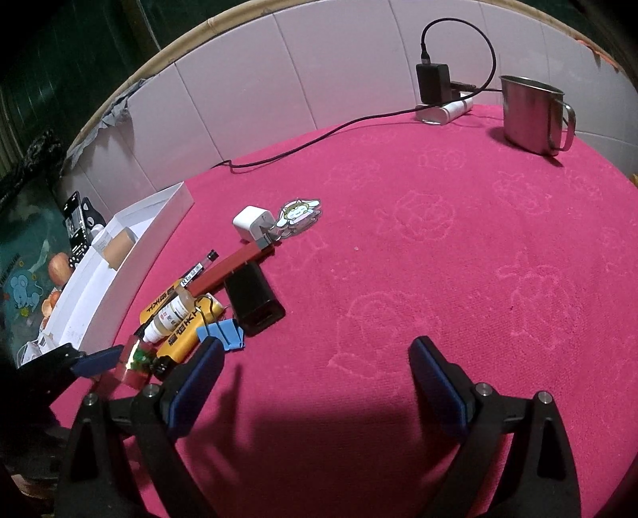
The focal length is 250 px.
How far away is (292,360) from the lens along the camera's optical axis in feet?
0.43

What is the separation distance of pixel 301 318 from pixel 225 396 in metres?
0.07

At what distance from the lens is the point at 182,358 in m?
0.15

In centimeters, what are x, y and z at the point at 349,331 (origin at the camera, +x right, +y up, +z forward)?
(1.9, -3.5, 13.3)

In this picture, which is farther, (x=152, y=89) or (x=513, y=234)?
(x=152, y=89)

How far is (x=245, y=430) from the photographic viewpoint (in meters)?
0.11

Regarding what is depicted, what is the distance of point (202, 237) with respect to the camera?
0.848ft

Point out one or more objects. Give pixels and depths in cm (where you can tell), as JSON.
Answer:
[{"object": "steel mug", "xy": [530, 116]}, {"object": "charger", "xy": [432, 81], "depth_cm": 23.7}]

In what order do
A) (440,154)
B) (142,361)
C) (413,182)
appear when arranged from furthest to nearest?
1. (440,154)
2. (413,182)
3. (142,361)

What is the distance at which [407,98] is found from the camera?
13.37 inches

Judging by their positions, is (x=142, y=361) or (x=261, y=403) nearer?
(x=261, y=403)

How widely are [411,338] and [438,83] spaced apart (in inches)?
13.25

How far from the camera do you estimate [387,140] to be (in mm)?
283

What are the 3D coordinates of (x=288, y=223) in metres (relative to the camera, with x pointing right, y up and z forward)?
(-0.023, 0.037, 0.199)

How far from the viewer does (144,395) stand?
2.42 inches

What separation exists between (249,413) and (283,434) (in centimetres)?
2.4

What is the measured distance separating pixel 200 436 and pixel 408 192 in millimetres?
242

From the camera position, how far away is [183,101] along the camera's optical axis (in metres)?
0.33
